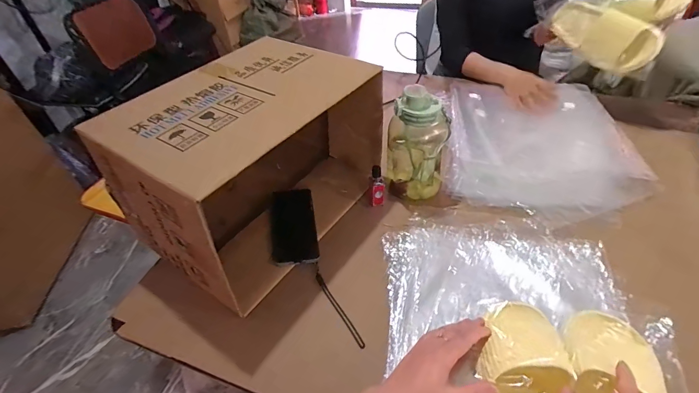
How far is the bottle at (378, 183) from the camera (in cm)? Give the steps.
Edge pixels: (378, 165), (377, 205)
Real size ~ 7.7 cm
Size in pixels = sqrt((378 - 377)**2 + (205 - 165)**2) = 40 px
Focal length ~ 370 px
Depth = focal length * real size / size in pixels = 370 * 7.7 / 40 = 71.2 cm
